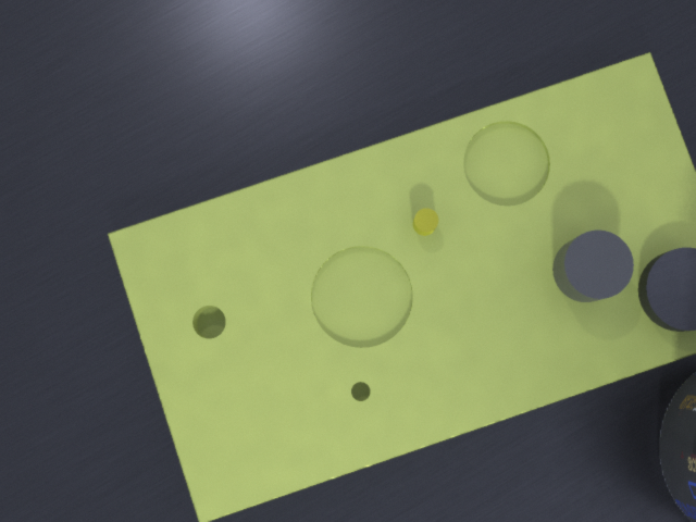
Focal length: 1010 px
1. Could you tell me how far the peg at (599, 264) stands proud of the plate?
21 millimeters
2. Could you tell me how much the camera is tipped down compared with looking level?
84 degrees
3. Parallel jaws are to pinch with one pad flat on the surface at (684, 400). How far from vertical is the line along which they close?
90 degrees
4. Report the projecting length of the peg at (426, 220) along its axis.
11 millimeters
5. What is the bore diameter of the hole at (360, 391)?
7 millimeters
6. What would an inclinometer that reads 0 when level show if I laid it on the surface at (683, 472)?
90 degrees
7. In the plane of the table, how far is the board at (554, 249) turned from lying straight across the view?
19 degrees
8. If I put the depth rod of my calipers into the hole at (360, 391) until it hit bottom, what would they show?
8 millimeters
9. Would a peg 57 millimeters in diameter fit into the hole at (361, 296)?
nope
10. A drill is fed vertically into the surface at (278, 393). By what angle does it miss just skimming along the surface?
90 degrees
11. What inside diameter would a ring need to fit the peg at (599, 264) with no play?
25 millimeters
